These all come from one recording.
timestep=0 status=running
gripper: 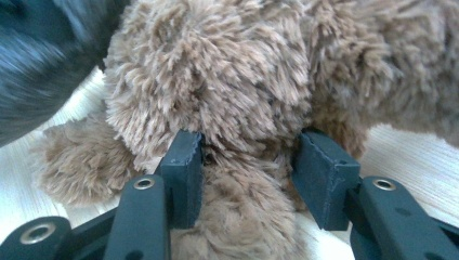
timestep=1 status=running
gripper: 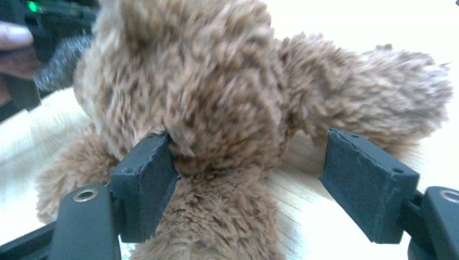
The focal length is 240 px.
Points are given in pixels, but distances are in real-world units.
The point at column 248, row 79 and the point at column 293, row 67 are 6.2cm apart.
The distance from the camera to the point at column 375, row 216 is 7.3cm.
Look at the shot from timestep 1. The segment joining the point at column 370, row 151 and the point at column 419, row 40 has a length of 24.1cm.
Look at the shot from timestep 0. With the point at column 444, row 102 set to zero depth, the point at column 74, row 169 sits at 6.5cm.
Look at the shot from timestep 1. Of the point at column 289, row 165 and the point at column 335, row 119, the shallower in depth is the point at column 335, row 119.
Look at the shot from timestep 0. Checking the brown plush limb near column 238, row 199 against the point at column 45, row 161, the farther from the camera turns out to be the point at column 45, row 161.
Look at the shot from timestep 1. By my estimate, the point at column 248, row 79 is 10.1cm from the camera.
